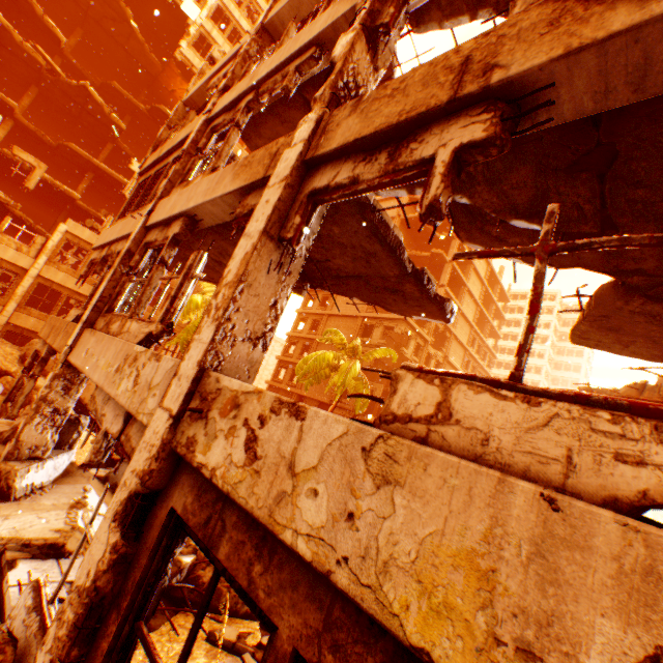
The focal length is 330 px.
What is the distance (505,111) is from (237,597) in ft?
25.6

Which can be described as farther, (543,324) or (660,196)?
(543,324)

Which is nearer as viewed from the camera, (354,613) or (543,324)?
(354,613)

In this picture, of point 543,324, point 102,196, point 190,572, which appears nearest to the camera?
point 190,572

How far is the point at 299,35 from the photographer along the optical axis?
577 cm

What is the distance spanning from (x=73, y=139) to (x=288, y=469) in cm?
3801

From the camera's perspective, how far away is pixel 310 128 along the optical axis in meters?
3.55

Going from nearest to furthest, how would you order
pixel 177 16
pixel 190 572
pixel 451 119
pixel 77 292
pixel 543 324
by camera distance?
pixel 451 119 < pixel 190 572 < pixel 77 292 < pixel 177 16 < pixel 543 324

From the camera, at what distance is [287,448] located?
1938mm

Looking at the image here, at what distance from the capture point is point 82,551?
4809 millimetres

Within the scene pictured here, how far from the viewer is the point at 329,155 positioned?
10.7 feet

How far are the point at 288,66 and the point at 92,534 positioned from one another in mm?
7210

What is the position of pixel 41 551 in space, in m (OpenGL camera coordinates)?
(-3.93, -2.99, -4.50)

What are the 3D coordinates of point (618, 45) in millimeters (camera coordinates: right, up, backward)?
(1541, 1536, -1777)

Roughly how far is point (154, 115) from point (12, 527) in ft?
99.3

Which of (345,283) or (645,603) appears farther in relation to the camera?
(345,283)

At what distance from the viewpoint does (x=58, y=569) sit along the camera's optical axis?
4.34 m

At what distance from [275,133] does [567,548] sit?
8.71 metres

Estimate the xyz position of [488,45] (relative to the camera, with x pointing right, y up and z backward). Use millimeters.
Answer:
(1126, 2056, -2379)

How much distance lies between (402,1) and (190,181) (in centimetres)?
467

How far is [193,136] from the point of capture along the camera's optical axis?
24.8 feet

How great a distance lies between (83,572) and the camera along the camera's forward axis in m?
2.59

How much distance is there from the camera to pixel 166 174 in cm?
891
